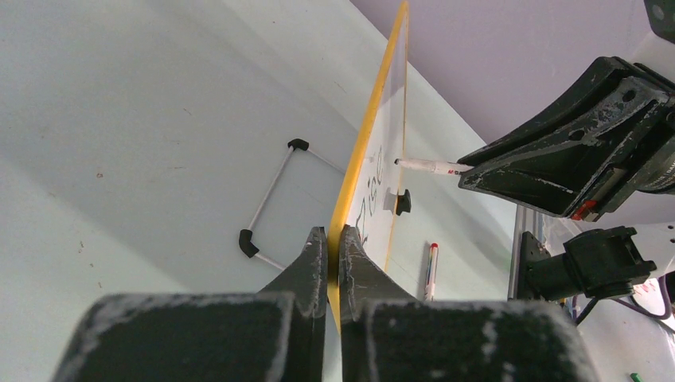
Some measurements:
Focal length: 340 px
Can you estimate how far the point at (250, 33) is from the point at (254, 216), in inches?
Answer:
Approximately 10.8 inches.
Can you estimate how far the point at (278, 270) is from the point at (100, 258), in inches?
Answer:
Approximately 5.5 inches.
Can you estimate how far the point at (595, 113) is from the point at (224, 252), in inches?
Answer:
Approximately 11.7 inches.
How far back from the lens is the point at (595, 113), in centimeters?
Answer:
Approximately 21.7 centimeters.
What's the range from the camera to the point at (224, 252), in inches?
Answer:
Approximately 11.8 inches.
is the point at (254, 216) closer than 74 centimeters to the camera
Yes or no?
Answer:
Yes.
